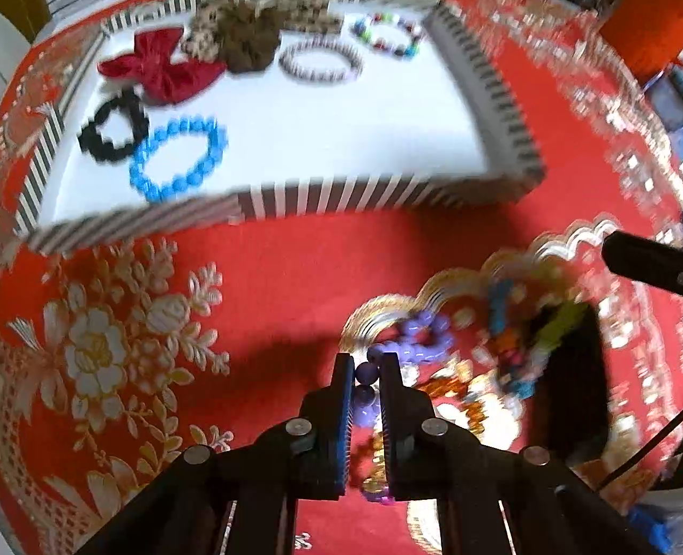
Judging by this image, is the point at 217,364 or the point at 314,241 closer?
the point at 217,364

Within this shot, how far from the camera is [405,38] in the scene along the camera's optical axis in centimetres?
24.3

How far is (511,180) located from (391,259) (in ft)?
0.281

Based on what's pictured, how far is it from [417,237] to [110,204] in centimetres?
19.1

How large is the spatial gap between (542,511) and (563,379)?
14.5cm

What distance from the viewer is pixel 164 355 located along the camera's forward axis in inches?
5.91

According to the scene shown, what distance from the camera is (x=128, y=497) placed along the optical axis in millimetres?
123

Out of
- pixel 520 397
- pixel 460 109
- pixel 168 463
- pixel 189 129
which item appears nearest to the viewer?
pixel 168 463

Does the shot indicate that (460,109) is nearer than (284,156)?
No

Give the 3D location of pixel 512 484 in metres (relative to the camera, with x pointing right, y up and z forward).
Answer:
(0.039, -0.049, 0.059)

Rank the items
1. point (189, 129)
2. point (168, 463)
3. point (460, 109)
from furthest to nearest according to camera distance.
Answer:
point (460, 109) → point (189, 129) → point (168, 463)

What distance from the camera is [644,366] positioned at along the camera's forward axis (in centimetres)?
18.9

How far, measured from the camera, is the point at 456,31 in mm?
225

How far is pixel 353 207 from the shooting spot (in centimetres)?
18.0

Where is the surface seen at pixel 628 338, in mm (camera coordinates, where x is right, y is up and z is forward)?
(237, -52, 193)

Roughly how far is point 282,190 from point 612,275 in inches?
10.31

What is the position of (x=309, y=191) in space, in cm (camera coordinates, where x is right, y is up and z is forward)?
(-1.5, 4.1, 15.2)

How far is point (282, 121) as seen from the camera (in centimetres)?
19.6

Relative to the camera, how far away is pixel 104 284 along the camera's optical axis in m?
0.154

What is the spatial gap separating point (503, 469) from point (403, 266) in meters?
0.130

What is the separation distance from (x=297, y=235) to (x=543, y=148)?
0.225 m

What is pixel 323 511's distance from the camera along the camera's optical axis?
0.139 m
